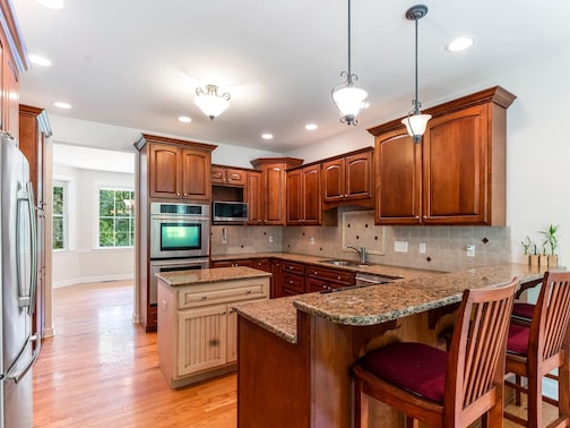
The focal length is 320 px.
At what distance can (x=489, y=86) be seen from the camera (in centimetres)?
292

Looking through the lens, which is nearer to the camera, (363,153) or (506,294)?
(506,294)

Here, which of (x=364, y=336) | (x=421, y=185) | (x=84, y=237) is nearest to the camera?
(x=364, y=336)

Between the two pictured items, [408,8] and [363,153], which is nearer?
[408,8]

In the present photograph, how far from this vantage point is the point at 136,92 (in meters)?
3.25

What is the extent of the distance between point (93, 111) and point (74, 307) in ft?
10.9

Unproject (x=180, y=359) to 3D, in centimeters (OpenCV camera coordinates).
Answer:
(-86, 120, 262)

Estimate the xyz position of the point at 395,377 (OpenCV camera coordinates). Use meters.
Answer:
(0.43, 0.63, 1.21)

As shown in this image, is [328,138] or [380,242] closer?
[380,242]

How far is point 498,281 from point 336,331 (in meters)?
1.10

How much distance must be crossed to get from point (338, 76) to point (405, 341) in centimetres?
228

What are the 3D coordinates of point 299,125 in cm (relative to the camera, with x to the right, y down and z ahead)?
(20, -122, 433)

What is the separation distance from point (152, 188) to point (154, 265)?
38.3 inches

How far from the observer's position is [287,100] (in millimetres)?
3450

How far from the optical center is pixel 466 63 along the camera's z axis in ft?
8.62

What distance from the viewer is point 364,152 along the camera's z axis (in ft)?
12.7

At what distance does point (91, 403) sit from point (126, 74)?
108 inches

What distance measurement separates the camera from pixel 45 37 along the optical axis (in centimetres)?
232

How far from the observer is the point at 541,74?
2554 mm

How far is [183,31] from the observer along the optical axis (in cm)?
223

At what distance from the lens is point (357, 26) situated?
7.02ft

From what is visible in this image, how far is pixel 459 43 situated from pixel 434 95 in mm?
1011

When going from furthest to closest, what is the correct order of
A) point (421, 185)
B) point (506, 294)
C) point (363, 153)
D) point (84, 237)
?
point (84, 237), point (363, 153), point (421, 185), point (506, 294)
